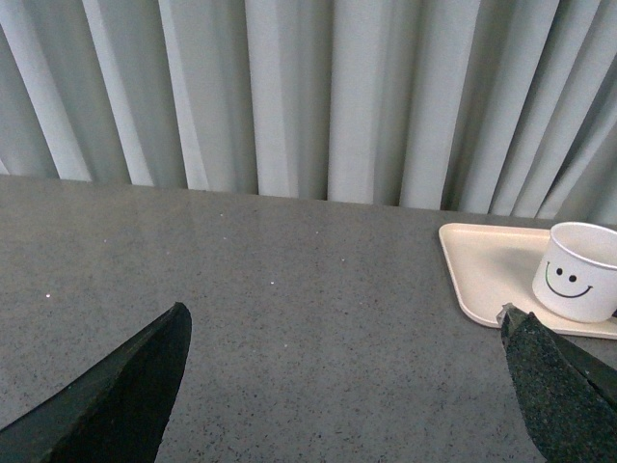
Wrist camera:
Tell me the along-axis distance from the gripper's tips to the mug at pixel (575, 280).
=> Around 257 millimetres to go.
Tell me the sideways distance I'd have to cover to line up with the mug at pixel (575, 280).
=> Close to 281 millimetres to the right.
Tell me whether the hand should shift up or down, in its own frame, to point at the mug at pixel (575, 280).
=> Shift down.
